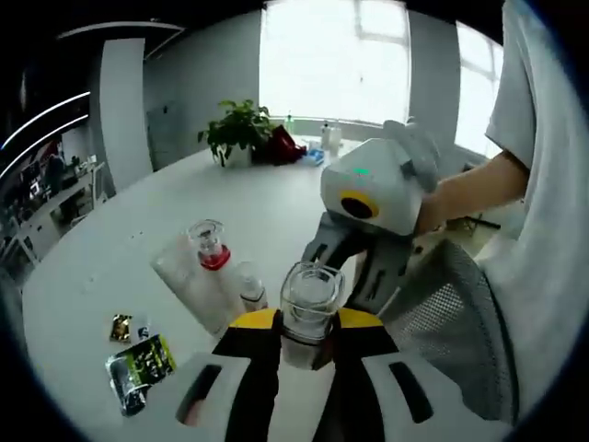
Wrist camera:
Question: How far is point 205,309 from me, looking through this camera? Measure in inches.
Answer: 8.1 inches

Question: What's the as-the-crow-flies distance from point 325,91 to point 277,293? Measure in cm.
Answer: 225.7 centimeters

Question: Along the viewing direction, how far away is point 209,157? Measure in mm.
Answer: 1154 millimeters

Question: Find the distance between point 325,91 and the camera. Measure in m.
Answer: 1.871 meters

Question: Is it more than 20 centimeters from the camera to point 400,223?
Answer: no

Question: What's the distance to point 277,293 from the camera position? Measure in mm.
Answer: 330 millimeters

